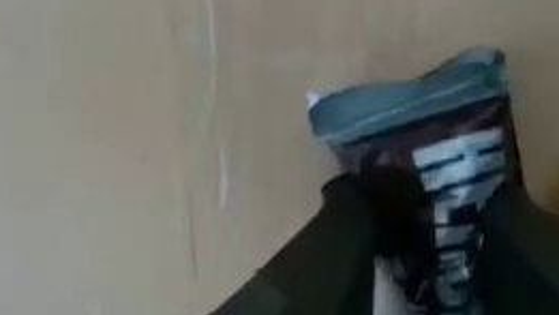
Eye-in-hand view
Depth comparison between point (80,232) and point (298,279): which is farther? It would be point (80,232).
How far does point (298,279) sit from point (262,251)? Just about 37 mm.
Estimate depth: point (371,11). Roughly 96 mm from the viewpoint.
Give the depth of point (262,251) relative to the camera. Roughly 111 mm from the viewpoint.
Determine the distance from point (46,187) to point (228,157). Somewhere around 27 mm.
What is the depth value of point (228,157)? 105 mm, roughly.
